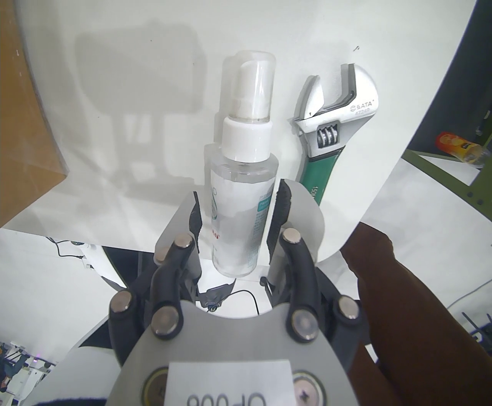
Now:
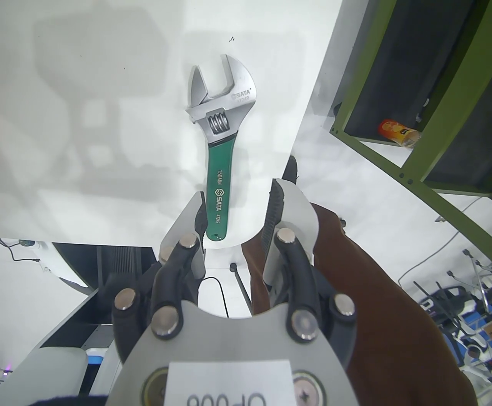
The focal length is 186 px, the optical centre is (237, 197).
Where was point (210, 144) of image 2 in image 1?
[310, 159]
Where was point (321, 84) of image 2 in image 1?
hidden
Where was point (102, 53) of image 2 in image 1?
[218, 61]
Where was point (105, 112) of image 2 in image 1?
[207, 123]
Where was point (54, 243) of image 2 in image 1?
[103, 247]
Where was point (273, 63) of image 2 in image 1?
[396, 74]
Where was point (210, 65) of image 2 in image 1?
[328, 76]
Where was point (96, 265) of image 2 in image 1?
[136, 269]
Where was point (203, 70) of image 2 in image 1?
[323, 81]
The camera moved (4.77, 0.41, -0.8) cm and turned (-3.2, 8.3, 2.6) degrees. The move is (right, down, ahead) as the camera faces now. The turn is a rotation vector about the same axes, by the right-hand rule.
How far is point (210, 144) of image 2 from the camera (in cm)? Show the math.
Same point in image 1: (310, 159)
Lens distortion: small
Corrected for the turn = (310, 159) rotated by (3.2, -8.3, -2.6) degrees = (279, 147)
Shift in x = 279 - 210 = 69 px
Pixels from centre = 279 - 237 = 42 px
Depth = (focal length * move right - pixels from centre * move ahead) / shift = (186 * 4.77 - 42 * (-0.8)) / 69 = (887.22 - (-33.6)) / 69 = 920.82 / 69 = 13.3 cm
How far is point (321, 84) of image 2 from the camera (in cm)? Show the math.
Same point in image 1: hidden, so can't triangulate
Depth by eye ~ 64.3 cm
